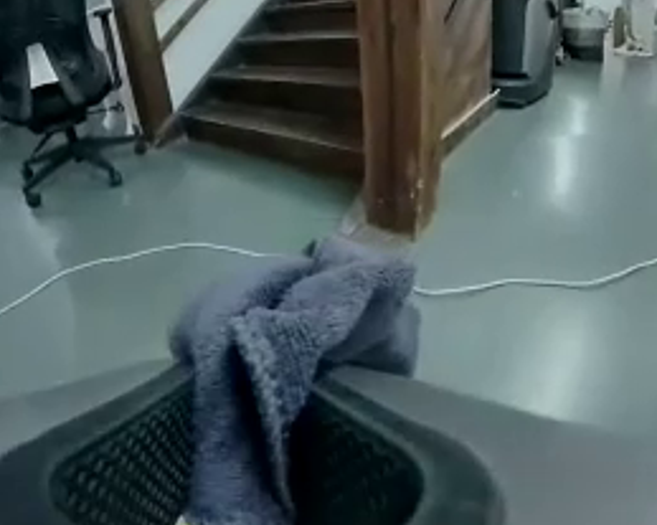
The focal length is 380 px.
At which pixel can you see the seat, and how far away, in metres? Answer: (54, 102), 1.115m
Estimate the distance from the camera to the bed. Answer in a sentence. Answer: I can't see the bed here.
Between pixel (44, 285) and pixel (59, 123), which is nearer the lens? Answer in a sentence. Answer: Between pixel (59, 123) and pixel (44, 285), the one closer to the camera is pixel (44, 285).
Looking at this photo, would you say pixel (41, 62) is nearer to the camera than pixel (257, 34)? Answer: yes
